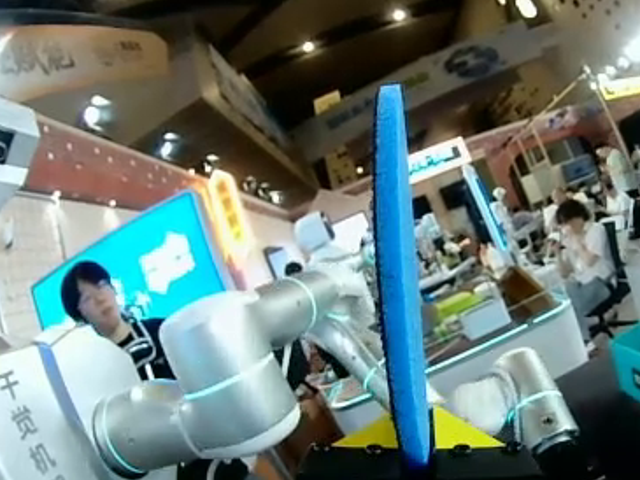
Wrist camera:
Work out how far pixel 632,372 is from the camera's viewpoint.
Options: 1.17 meters | 0.78 meters | 0.52 meters
0.52 meters
Roughly how far is pixel 156,198 from pixel 628,116 in the actual scene?
Options: 30.29 meters | 7.36 meters | 14.93 meters
7.36 meters
Pixel 628,116 — depth?
Options: 4.50 meters | 6.55 meters
4.50 meters
How much distance separates the camera from pixel 437,123?
Options: 12.25 meters | 3.73 meters | 22.18 meters | 6.76 meters
6.76 meters
Check whether the distance from the camera to pixel 179,226 exceeds 4 meters.
Options: Yes | No
No
How far does pixel 632,372 sit from pixel 244,98?
Options: 6.21 meters | 28.56 meters | 13.31 meters
6.21 meters
